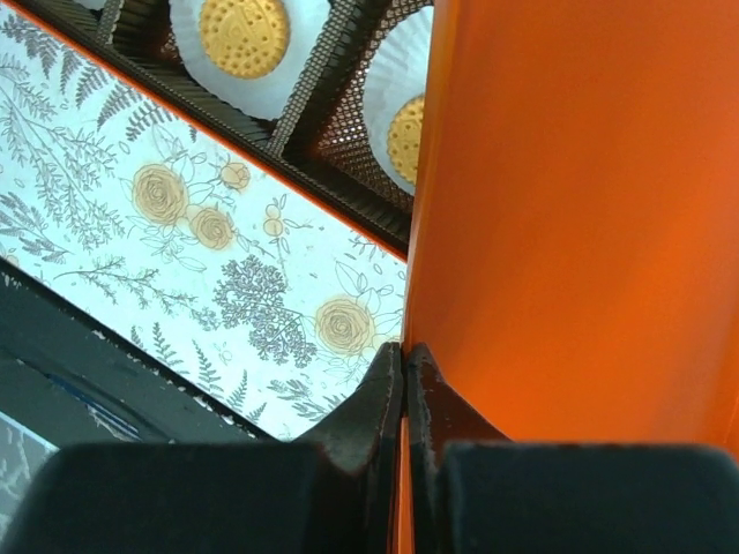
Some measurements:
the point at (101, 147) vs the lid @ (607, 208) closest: lid @ (607, 208)
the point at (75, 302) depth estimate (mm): 379
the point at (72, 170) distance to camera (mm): 346
